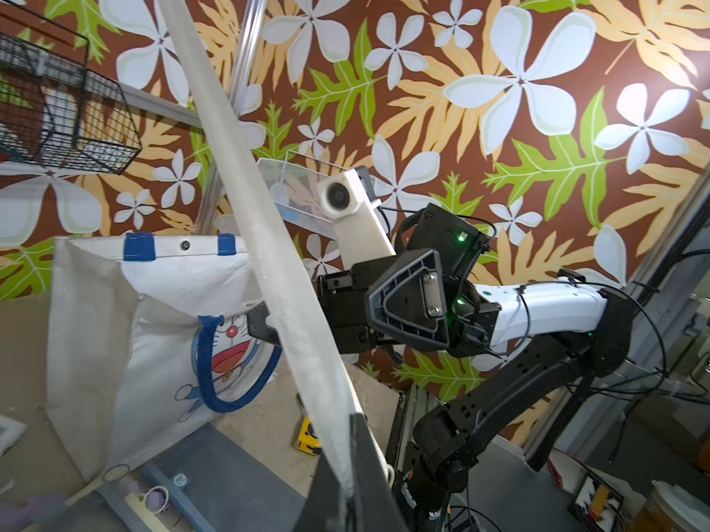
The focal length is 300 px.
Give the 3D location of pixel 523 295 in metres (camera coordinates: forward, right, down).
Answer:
(0.380, 0.211, 0.034)

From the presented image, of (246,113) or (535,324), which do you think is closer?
(535,324)

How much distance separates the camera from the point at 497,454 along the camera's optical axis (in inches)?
26.54

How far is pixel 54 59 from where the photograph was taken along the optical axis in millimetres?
424

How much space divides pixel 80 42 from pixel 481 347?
73.9 cm

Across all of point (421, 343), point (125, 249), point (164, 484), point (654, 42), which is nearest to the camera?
point (421, 343)

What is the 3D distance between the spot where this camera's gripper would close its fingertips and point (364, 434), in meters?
0.01

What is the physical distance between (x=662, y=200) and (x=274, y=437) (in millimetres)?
809

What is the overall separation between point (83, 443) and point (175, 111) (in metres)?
0.60

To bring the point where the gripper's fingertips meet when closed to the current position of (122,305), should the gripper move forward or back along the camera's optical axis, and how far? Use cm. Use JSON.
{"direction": "forward", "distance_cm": 21.4}

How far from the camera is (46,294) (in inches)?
21.85

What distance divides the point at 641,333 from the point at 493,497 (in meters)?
0.42

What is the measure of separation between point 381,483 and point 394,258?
0.18 meters

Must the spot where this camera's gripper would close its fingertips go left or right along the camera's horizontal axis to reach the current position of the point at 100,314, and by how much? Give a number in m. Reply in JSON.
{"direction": "left", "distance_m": 0.294}

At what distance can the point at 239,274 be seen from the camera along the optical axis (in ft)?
1.87

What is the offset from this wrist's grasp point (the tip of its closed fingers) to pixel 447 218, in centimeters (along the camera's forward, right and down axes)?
(20.0, 9.4, -9.4)

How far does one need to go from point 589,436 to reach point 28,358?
112.6cm

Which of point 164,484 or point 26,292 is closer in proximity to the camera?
point 164,484

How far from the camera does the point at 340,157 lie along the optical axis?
2.449 ft

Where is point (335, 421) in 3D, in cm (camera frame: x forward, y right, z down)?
(8.0, -0.5, 3.9)

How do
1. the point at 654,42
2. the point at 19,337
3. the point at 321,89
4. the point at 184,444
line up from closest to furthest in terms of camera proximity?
the point at 184,444 < the point at 19,337 < the point at 654,42 < the point at 321,89

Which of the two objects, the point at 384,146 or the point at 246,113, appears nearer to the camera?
the point at 384,146

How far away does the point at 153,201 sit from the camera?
0.72m

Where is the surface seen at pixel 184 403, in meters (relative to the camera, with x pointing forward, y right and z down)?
(0.399, -0.231, 0.175)

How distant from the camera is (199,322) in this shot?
1.102 feet

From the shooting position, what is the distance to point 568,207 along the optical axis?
0.62 meters

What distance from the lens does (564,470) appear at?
0.69 metres
